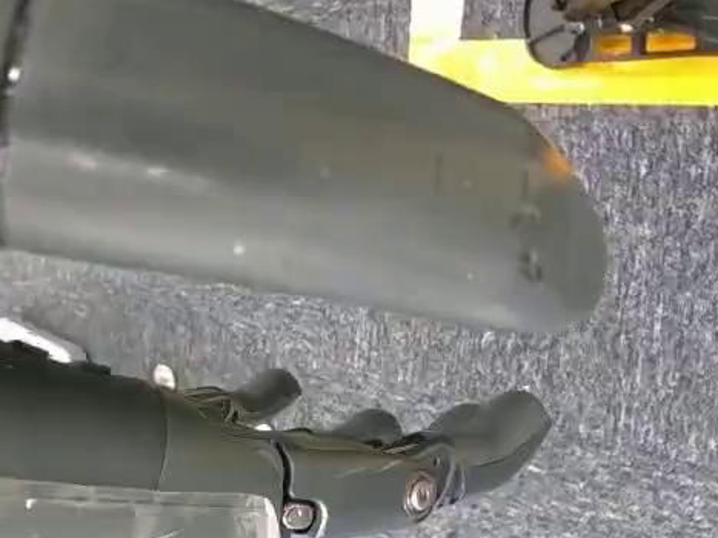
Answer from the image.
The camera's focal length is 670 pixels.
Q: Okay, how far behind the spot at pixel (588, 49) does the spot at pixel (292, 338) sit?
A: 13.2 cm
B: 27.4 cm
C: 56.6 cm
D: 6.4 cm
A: B
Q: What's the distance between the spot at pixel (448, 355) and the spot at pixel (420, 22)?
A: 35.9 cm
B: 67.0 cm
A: A
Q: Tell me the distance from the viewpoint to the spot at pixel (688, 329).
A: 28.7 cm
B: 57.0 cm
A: B
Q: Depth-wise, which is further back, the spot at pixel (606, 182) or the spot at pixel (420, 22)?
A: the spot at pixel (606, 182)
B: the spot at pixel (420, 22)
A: B
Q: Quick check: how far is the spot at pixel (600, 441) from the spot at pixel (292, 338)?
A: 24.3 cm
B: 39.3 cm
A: B
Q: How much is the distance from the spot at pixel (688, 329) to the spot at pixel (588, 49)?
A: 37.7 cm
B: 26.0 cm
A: B
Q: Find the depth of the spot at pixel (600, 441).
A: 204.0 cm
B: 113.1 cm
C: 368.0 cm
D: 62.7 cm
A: D
